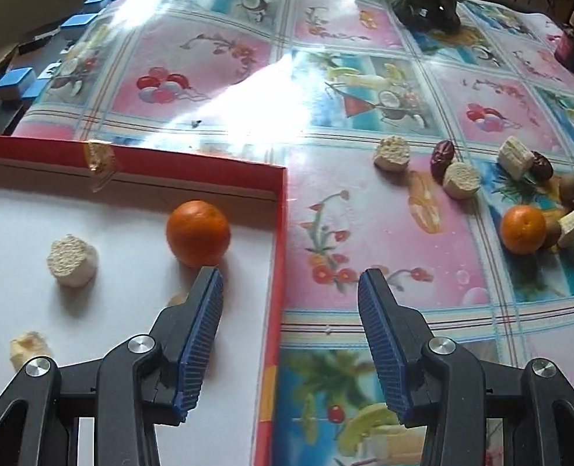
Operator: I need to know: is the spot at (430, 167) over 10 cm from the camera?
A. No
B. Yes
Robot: B
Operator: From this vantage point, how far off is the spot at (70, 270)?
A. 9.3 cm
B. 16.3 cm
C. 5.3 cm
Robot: B
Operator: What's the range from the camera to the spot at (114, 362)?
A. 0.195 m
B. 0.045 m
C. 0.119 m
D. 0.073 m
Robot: D
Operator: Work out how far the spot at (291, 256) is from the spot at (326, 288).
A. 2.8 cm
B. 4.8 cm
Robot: A
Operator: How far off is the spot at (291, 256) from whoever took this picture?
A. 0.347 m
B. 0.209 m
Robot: B
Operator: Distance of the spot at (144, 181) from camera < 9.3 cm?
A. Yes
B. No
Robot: B
